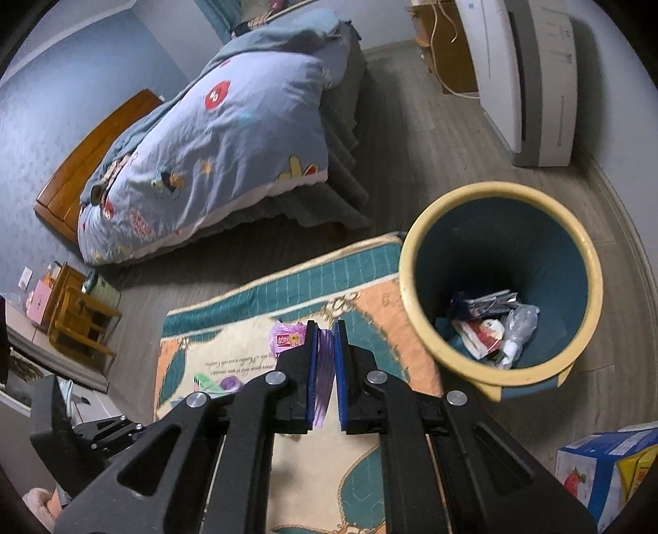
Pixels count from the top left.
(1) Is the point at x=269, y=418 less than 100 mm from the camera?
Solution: yes
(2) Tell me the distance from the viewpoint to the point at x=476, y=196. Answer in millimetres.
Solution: 286 mm
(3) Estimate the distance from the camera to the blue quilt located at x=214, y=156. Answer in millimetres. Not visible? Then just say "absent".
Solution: 450 mm
